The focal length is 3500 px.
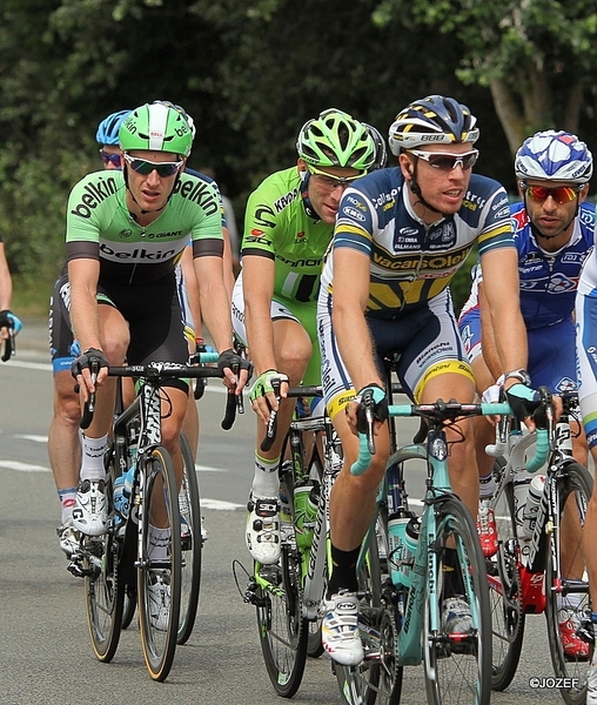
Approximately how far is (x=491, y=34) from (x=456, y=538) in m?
32.3

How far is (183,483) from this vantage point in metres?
14.1

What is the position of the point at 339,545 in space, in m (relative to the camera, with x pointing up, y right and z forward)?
(-0.64, 0.13, 11.55)

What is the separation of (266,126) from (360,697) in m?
43.6

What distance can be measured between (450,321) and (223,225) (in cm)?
370

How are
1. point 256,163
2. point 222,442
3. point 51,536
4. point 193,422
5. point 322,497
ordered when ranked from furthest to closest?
point 256,163 → point 222,442 → point 51,536 → point 193,422 → point 322,497

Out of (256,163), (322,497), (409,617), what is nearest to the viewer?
(409,617)

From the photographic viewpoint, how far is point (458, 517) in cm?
1003

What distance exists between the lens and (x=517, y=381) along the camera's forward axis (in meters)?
10.8

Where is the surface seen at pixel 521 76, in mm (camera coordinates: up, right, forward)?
(3498, 2827, 44437)

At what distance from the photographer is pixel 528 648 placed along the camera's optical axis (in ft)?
46.3

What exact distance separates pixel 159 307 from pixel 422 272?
3079 millimetres

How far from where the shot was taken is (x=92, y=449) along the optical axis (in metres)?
15.0

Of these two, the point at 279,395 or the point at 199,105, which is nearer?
the point at 279,395

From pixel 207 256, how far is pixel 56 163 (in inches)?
2017

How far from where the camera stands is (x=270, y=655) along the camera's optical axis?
13195mm

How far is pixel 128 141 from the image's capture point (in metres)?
13.8

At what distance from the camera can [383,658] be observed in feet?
36.5

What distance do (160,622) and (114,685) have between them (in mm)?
340

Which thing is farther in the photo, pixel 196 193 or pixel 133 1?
pixel 133 1

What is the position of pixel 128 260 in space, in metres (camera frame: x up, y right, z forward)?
(0.39, -0.72, 14.92)

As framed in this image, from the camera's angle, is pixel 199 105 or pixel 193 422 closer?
pixel 193 422

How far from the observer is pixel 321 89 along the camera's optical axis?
5169 cm
